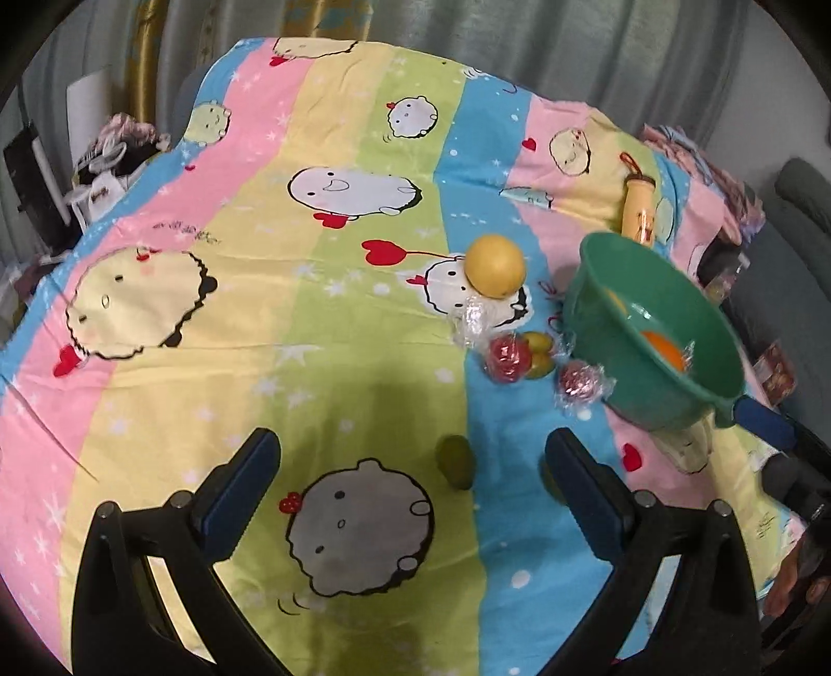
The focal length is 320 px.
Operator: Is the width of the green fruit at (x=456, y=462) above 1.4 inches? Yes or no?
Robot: no
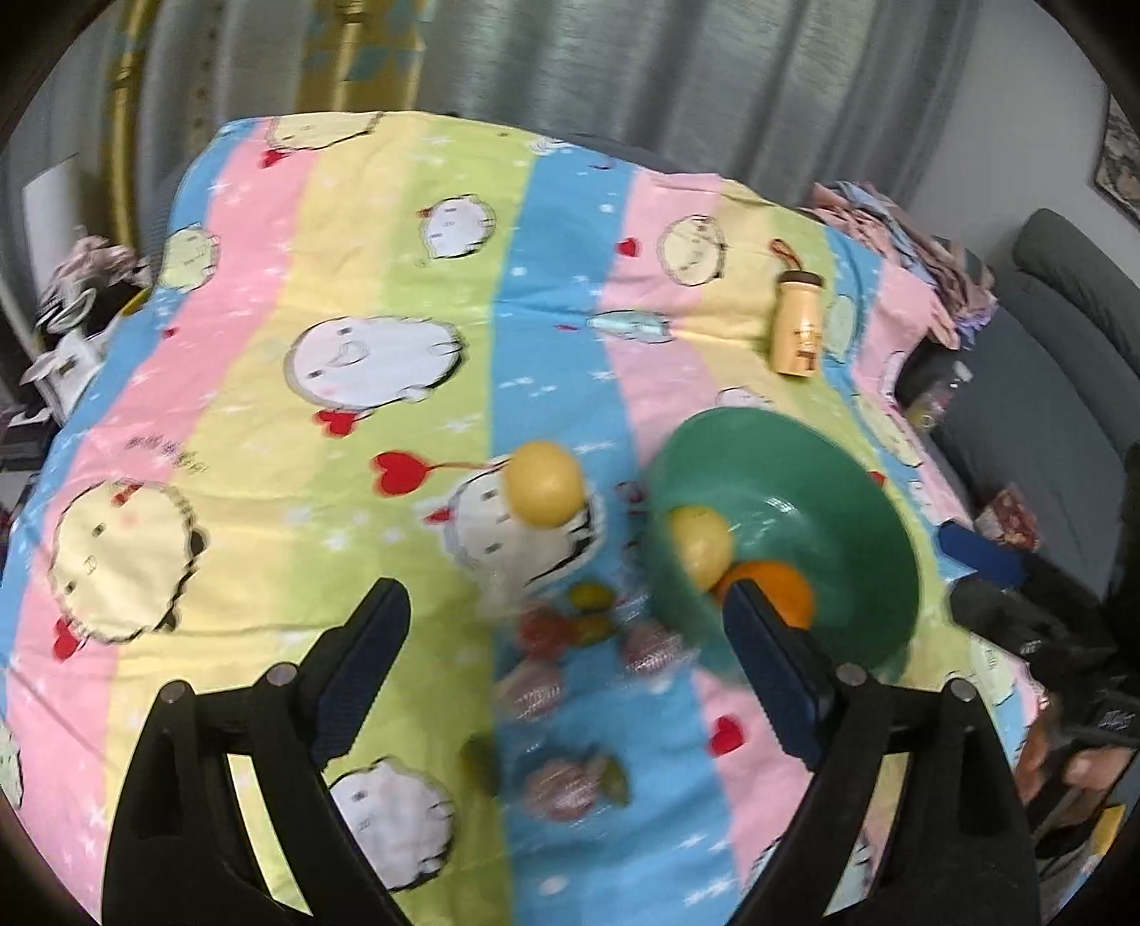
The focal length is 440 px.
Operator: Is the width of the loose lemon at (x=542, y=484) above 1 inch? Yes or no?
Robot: yes
